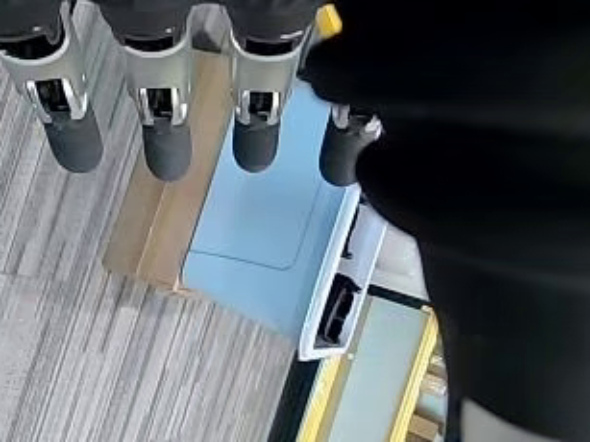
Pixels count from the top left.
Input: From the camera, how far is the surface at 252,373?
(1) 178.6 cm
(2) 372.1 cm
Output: (1)
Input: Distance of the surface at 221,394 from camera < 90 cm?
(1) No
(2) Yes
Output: (1)
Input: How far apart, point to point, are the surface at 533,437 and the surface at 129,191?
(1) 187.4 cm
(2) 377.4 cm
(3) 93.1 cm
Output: (3)
